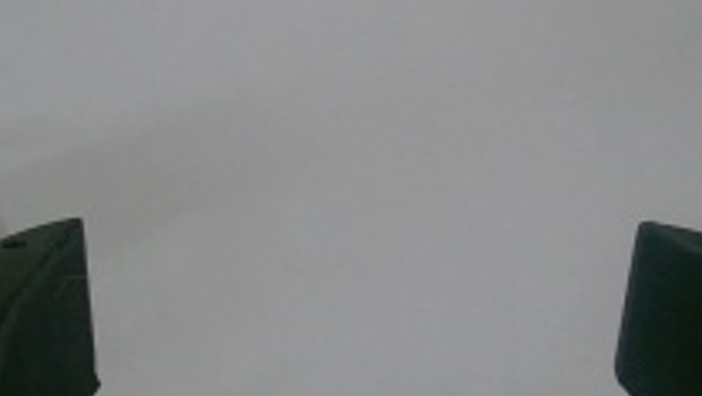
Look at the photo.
[request] How far away from the viewer does the point at (x=31, y=169) sit?
A: 85.4 cm
B: 10.3 cm
C: 42.2 cm
D: 20.9 cm
[reply] D
[request] What's the camera's distance to the point at (x=156, y=122)?
A: 23.1 cm
B: 43.9 cm
[reply] A
[request] Let me know the depth of the point at (x=696, y=343).
A: 13.8 cm
B: 3.8 cm
C: 5.8 cm
D: 8.9 cm
[reply] D
[request] Less than 10 cm between the lens and the point at (x=518, y=243)?
A: No
B: Yes
[reply] A
[request] Judging from the image, how far is the point at (x=156, y=122) from the point at (x=411, y=330)?
A: 10.6 cm
B: 5.3 cm
[reply] A
[request] distance from the point at (x=522, y=253) to the point at (x=676, y=374)?
A: 17.7 cm
B: 37.4 cm
C: 79.0 cm
D: 166.9 cm
[reply] A
[request] Is it more than 13 cm from the camera to the point at (x=522, y=253)?
A: No
B: Yes
[reply] B
[request] How far does the camera sit from the point at (x=411, y=330)?
A: 23.6 cm
B: 50.3 cm
[reply] A
